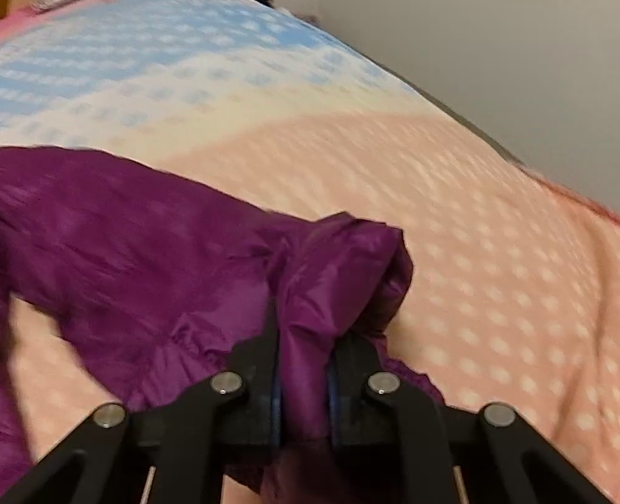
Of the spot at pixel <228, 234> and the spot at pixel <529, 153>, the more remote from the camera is the spot at pixel <529, 153>.
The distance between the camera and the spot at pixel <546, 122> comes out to 90.5 cm.
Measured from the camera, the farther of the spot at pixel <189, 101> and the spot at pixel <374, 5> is the spot at pixel <374, 5>.
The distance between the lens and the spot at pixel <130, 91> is 38.9 cm.
